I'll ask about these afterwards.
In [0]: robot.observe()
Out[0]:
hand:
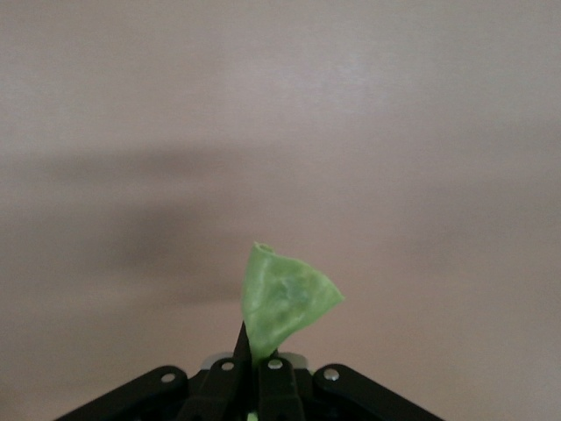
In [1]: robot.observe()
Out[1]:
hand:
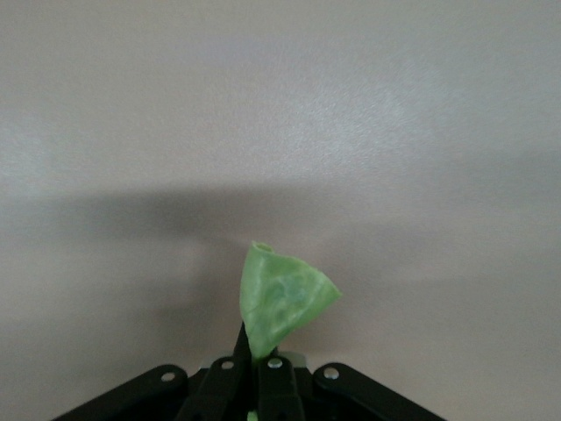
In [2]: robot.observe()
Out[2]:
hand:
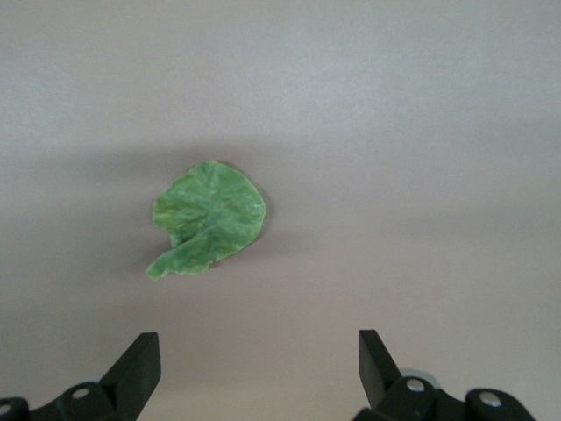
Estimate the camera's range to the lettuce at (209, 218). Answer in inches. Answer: I'd say 14.5 inches.
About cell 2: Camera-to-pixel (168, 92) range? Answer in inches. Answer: About 13.2 inches from the camera.
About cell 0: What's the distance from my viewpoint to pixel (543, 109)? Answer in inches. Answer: I'd say 14.9 inches.
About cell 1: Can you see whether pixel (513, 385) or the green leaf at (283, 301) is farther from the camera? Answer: I think pixel (513, 385).
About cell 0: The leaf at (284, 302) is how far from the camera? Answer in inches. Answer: I'd say 5.2 inches.
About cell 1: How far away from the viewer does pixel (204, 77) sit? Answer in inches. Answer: 7.0 inches or so.
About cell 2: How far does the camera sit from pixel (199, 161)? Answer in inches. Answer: Its depth is about 13.9 inches.
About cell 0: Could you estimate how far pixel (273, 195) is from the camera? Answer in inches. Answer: Somewhere near 15.0 inches.
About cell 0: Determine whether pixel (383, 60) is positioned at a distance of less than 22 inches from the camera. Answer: Yes.
